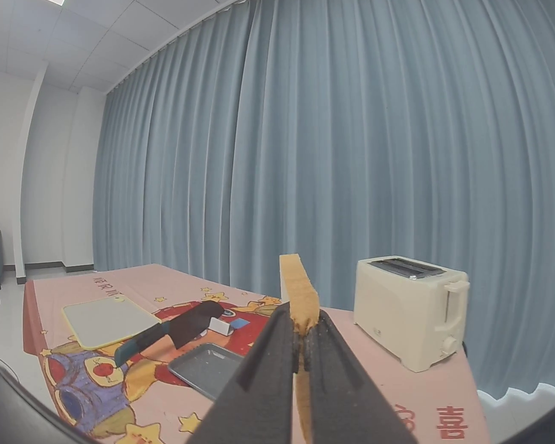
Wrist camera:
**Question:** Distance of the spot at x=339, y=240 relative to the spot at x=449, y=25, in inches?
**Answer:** 52.1 in.

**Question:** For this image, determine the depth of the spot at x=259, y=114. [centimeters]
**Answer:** 131.2 cm.

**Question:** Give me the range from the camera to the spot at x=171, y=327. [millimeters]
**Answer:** 387 mm.

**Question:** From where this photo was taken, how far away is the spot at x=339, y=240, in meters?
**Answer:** 1.067 m.

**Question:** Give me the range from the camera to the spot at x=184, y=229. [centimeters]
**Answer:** 170.7 cm.

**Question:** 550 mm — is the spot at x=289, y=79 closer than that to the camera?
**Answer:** No.

